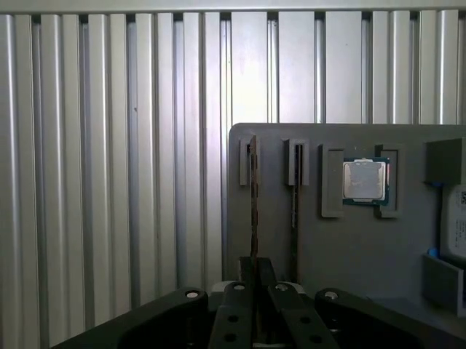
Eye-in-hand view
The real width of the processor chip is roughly 0.033 m.
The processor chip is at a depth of 0.223 m.
